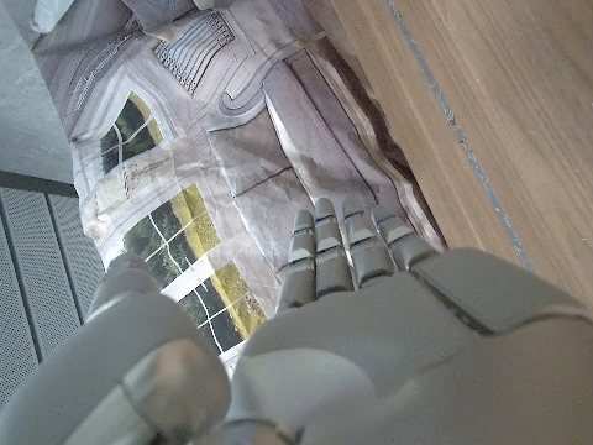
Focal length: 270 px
<question>From the camera, how far is the point at (561, 277)?
a: 9 inches b: 6 inches</question>
<answer>a</answer>
<question>Does the camera see the point at (114, 166) at a greater distance than the point at (42, 254)?
a: Yes b: No</question>
<answer>b</answer>
<question>please estimate depth for the point at (431, 163)
a: 4 inches b: 17 inches c: 11 inches d: 7 inches</question>
<answer>b</answer>
<question>How far apart, point to point, are the point at (54, 80) and the point at (551, 255)?
a: 82 inches b: 142 inches c: 249 inches d: 47 inches</question>
<answer>d</answer>
